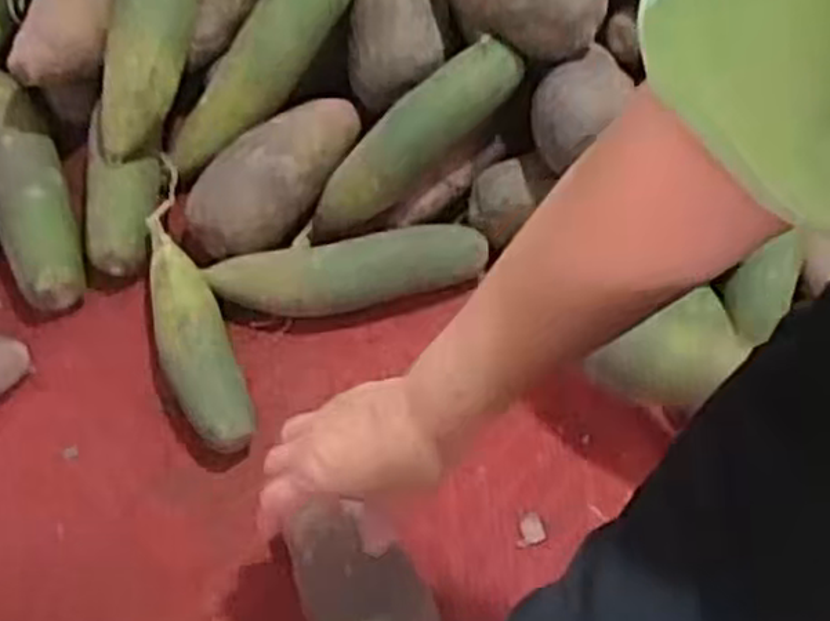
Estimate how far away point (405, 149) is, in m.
0.687
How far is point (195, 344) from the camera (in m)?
0.679
